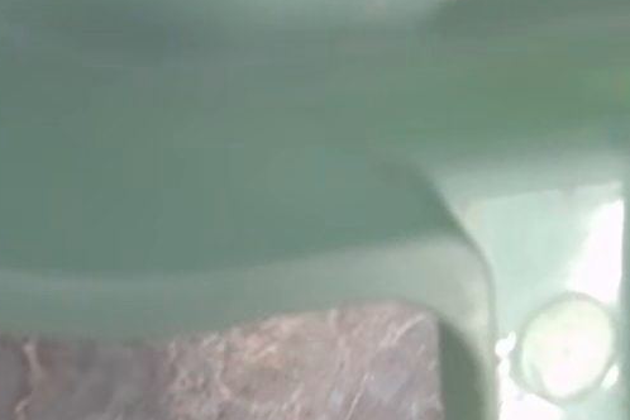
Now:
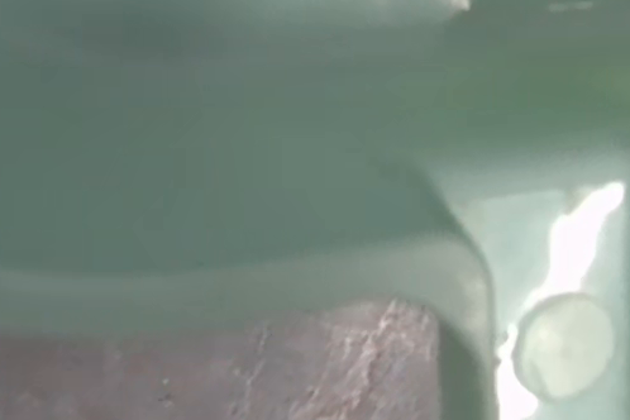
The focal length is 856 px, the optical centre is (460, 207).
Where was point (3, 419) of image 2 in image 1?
out of view
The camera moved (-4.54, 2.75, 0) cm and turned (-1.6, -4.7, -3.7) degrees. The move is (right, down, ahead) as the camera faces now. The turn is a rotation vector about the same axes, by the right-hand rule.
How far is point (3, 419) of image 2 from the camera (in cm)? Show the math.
Match in image 1: out of view, so can't triangulate
Depth by eye ≈ 13.4 cm
